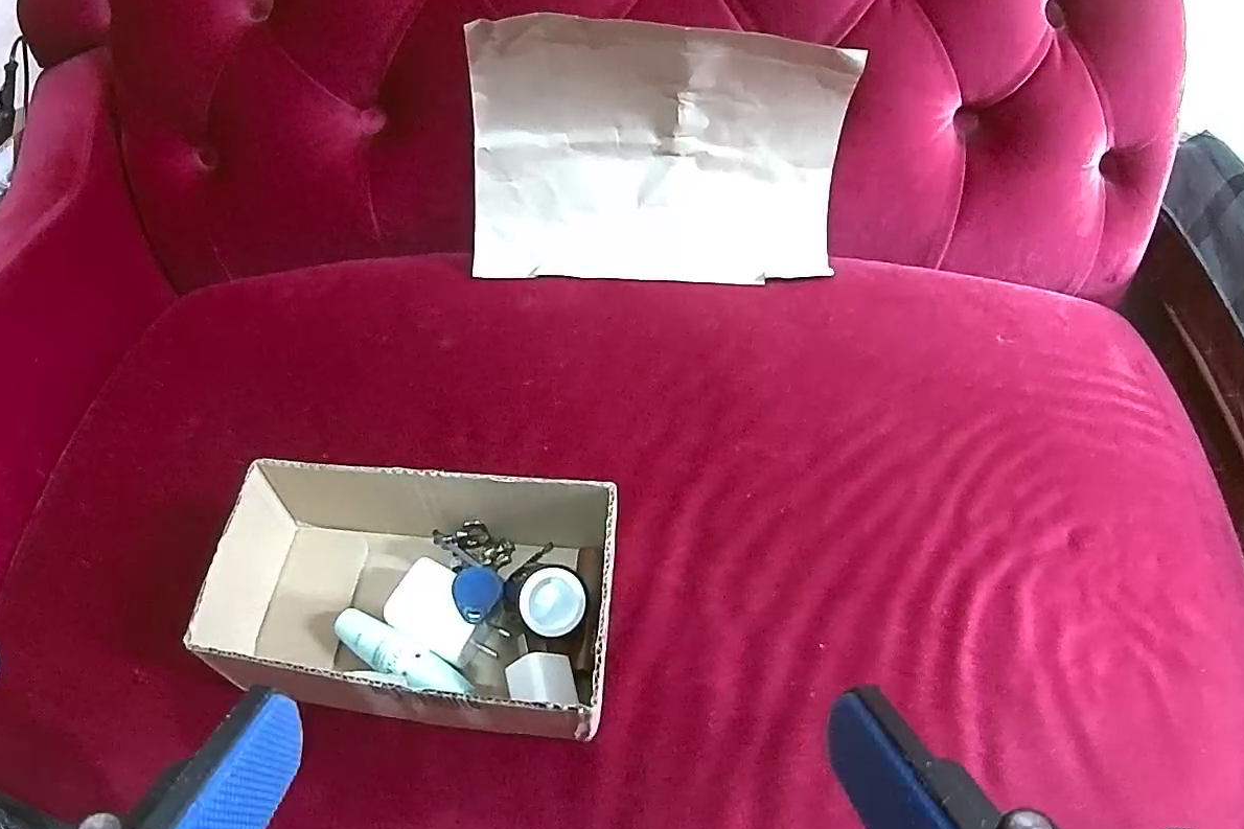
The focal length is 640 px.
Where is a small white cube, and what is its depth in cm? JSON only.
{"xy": [539, 677], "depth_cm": 30.4}
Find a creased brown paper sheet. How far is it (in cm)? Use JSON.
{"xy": [654, 147], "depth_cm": 47.3}
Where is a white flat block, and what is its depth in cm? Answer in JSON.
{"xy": [430, 607], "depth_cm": 33.6}
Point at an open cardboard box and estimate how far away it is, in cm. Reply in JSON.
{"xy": [247, 560], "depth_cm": 34.1}
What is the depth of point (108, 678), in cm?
34.1
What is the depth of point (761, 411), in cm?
42.8
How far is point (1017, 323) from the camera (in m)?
0.467
